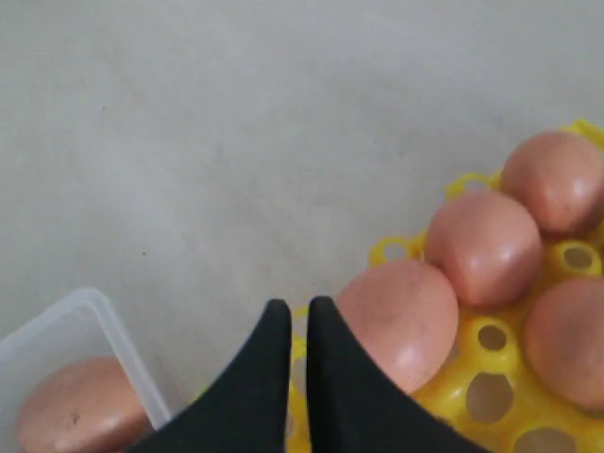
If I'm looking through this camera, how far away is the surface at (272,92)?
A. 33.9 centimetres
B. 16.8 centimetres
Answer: A
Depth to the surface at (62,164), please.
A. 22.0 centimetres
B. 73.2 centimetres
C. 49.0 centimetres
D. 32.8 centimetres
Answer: D
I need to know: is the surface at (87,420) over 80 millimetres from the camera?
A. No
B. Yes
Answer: B
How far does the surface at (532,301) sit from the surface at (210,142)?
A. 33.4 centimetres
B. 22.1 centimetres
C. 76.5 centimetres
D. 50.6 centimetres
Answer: B
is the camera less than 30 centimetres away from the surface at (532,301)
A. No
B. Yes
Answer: B
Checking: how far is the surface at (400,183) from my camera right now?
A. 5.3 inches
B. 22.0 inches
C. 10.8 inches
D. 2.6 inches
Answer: C
